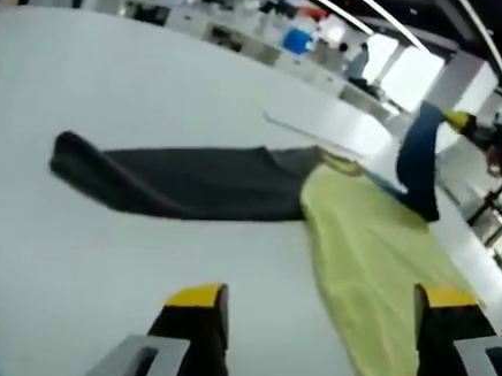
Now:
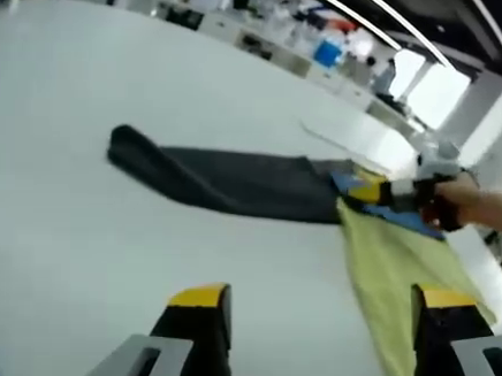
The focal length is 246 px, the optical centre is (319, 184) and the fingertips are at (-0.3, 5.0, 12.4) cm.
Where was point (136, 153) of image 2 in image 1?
[78, 162]
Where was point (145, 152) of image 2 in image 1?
[88, 159]
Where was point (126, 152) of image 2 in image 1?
[68, 161]
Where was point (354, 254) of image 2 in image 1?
[320, 251]
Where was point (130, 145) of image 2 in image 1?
[73, 153]
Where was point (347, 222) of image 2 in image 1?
[313, 217]
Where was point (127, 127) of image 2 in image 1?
[70, 133]
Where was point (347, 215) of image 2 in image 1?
[313, 209]
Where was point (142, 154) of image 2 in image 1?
[85, 162]
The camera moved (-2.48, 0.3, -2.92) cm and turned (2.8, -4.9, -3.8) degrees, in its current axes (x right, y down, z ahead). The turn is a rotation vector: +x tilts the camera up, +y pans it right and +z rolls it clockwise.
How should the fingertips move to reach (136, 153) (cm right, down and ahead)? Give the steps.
Match in image 1: (78, 162)
Lens distortion: too large to triangulate
Depth: about 20.3 cm
Right of the camera: about -19.3 cm
Down from the camera: about -3.2 cm
Offset = (right, down, depth) - fingertips = (-19.3, -3.2, 20.3) - (-0.3, 5.0, 12.4) = (-19.0, -8.2, 7.9) cm
If I closed now, would that point be between the fingertips? no
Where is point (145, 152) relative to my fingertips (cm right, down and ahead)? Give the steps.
Match in image 1: (88, 159)
Lens distortion: too large to triangulate
Depth: about 20.9 cm
Right of the camera: about -18.3 cm
Down from the camera: about -3.4 cm
Offset = (right, down, depth) - fingertips = (-18.3, -3.4, 20.9) - (-0.3, 5.0, 12.4) = (-18.0, -8.4, 8.5) cm
If I closed now, would that point be between the fingertips? no
